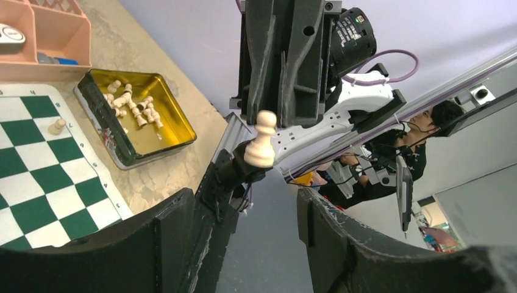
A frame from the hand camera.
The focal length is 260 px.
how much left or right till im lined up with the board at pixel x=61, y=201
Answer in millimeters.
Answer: It comes to 261 mm left.
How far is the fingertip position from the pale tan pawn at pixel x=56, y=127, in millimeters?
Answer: Close to 373 mm.
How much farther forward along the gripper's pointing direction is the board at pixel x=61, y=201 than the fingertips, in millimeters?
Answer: It's 102 mm.
